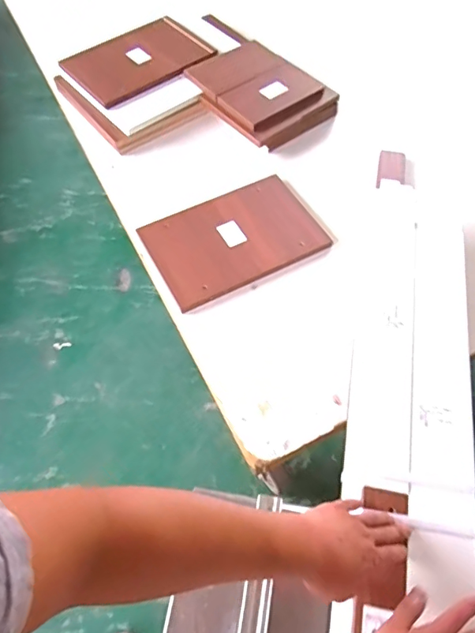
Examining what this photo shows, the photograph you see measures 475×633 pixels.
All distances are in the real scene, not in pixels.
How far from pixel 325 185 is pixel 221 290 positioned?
383mm

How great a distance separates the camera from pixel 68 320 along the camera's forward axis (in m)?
1.680

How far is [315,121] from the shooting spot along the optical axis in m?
1.208

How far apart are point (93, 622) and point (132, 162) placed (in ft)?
3.852

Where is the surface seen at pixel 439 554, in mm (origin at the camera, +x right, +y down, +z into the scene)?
(250, 295, 584)

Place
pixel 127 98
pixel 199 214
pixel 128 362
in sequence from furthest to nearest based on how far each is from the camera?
pixel 128 362 → pixel 127 98 → pixel 199 214

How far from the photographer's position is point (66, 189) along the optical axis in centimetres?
202.3

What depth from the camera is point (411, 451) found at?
652 millimetres

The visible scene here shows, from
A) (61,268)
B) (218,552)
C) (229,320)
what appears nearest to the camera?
(218,552)

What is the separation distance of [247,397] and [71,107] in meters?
0.883

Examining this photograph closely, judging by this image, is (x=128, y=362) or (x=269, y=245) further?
(x=128, y=362)

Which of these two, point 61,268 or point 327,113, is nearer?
point 327,113

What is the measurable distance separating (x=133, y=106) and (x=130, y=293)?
711mm

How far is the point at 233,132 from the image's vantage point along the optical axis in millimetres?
1162

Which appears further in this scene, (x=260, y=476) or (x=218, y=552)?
(x=260, y=476)

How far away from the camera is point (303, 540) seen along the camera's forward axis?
1.395 ft

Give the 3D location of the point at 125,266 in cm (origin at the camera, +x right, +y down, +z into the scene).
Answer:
(-41.5, -18.5, 176.0)

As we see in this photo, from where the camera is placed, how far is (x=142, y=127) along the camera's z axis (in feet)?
3.860

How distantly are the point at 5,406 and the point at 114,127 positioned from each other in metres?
0.989

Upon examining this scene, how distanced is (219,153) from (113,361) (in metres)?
0.850

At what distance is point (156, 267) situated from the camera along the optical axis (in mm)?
952

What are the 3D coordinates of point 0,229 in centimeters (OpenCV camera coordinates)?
(-95.8, -35.2, 193.1)

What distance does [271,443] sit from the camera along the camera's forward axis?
30.69 inches
